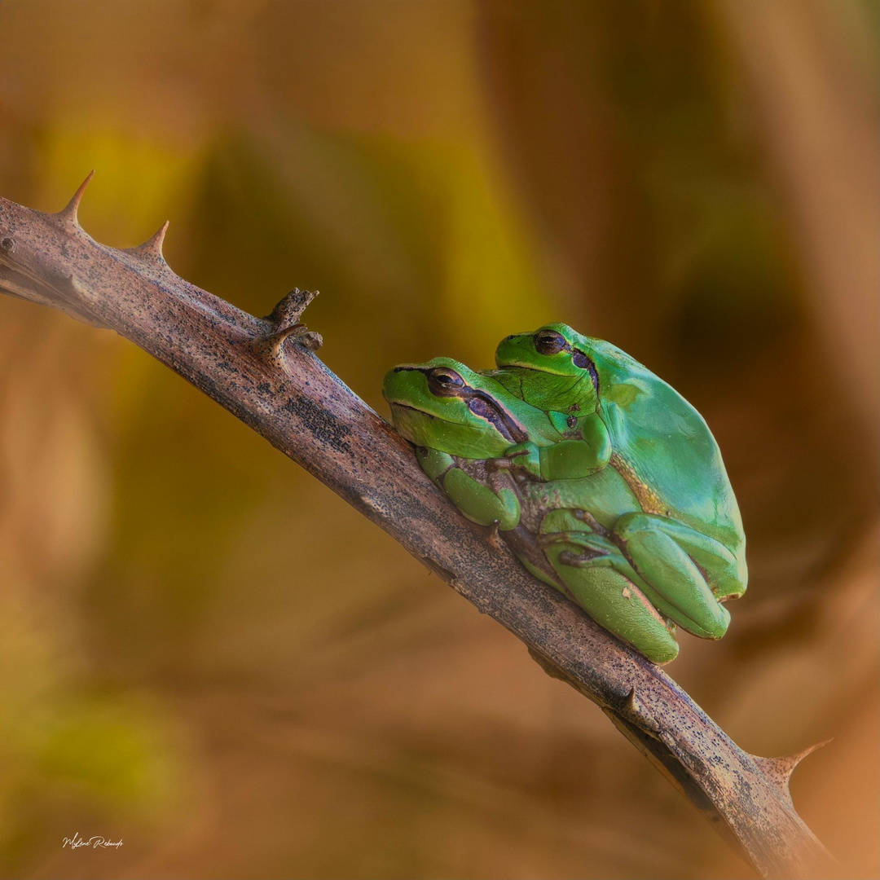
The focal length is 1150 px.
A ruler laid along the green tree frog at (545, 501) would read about 4 cm.
